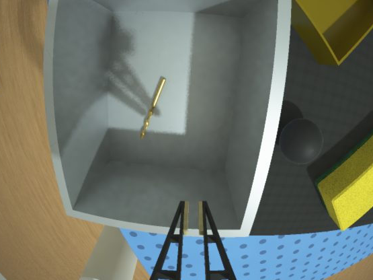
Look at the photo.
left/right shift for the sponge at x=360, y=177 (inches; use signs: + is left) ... -6.6
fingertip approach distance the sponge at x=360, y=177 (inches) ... 1.4
